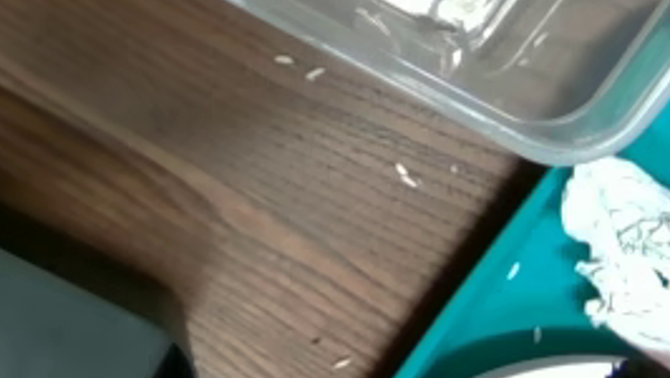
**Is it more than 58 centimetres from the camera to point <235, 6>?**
No

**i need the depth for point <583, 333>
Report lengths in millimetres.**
317 millimetres

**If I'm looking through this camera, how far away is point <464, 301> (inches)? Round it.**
12 inches

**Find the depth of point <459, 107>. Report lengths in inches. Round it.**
7 inches

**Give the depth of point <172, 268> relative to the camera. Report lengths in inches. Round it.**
12 inches

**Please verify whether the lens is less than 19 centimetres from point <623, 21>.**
No

